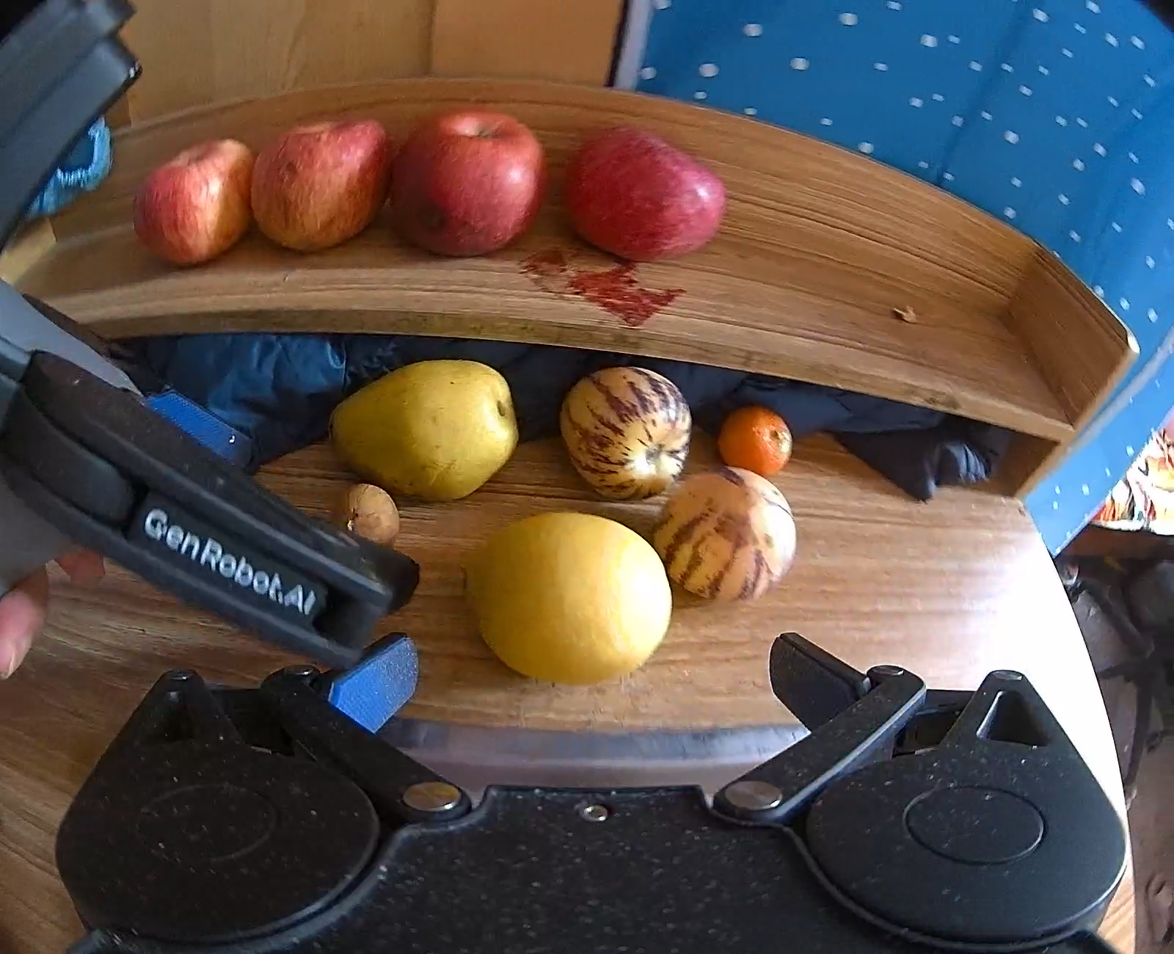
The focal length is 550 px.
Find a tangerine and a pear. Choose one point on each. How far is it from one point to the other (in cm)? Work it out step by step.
Tangerine: at (754, 441), depth ≈ 23.3 cm
Pear: at (430, 430), depth ≈ 18.1 cm
Offset across the image ≈ 12.7 cm
Depth offset = 23.3 − 18.1 = 5.2 cm
Total distance = √(offset across the image² + depth offset²) = √(12.7² + 5.2²) = 13.7 cm
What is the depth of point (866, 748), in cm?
6.6
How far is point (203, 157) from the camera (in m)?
0.16
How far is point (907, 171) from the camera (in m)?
0.23
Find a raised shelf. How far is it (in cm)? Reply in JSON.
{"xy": [808, 294], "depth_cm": 23.6}
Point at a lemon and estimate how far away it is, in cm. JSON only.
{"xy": [571, 595], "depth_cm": 15.0}
